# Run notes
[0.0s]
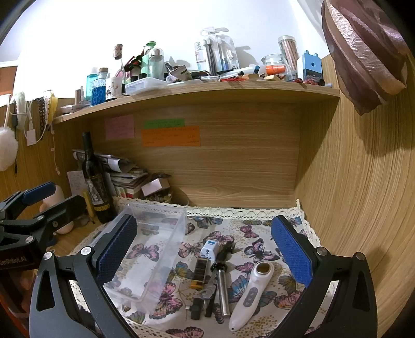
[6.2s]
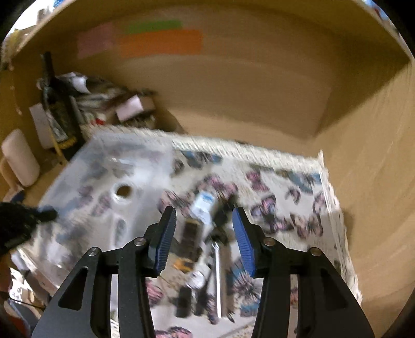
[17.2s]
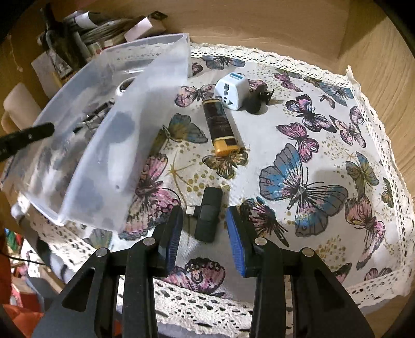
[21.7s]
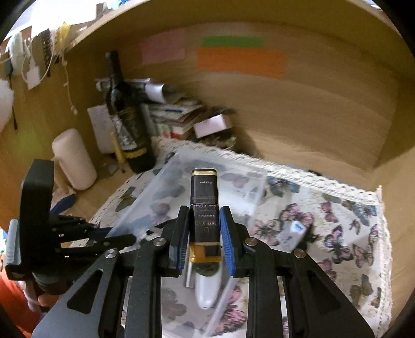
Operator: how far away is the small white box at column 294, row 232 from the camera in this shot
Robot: 0.198 metres
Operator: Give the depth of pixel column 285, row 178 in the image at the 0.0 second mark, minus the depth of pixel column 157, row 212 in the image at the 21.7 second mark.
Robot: 0.199 metres
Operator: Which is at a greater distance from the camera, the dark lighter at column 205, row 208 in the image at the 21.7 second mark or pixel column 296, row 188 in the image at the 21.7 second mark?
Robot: pixel column 296, row 188 in the image at the 21.7 second mark
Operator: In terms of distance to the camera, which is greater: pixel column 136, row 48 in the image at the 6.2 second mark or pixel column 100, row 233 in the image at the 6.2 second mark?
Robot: pixel column 136, row 48 in the image at the 6.2 second mark
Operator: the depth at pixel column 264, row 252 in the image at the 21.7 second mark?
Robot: 0.068 metres
